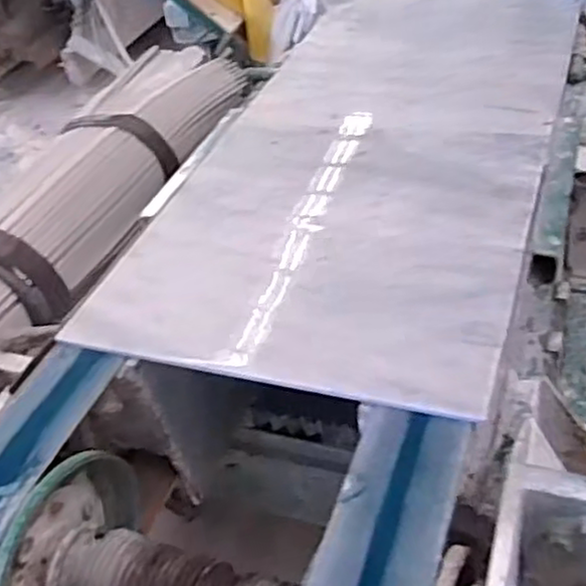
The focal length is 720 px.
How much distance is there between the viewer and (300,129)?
1.340 meters

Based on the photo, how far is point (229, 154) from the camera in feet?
4.373

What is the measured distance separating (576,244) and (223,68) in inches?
35.04

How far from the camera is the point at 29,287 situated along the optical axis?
1.376 metres

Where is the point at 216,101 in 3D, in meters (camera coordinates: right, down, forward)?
(-0.182, -0.459, 1.688)

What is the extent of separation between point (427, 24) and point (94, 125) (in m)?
0.806

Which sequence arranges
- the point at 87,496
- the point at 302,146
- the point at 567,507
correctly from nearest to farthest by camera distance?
1. the point at 567,507
2. the point at 87,496
3. the point at 302,146

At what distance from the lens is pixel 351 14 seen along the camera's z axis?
179.1 centimetres

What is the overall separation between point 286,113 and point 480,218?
1.745 feet

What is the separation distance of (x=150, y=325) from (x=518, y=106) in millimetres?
773

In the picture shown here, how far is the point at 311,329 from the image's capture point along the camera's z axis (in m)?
0.988

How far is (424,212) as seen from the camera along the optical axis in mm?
1081

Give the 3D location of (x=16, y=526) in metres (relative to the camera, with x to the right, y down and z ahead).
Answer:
(-0.316, 0.265, 0.848)

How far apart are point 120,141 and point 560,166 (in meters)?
0.879

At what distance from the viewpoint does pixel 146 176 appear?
1.488m

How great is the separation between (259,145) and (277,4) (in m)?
0.661

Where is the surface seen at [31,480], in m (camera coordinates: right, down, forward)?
(-0.313, 0.224, 0.884)

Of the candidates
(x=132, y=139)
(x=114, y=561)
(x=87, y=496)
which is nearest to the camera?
(x=114, y=561)

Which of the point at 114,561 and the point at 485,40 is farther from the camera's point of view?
the point at 485,40

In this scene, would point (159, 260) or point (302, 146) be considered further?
point (302, 146)

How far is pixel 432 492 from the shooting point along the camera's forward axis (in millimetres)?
770

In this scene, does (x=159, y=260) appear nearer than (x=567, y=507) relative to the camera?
No

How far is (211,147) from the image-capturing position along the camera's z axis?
4.513 ft
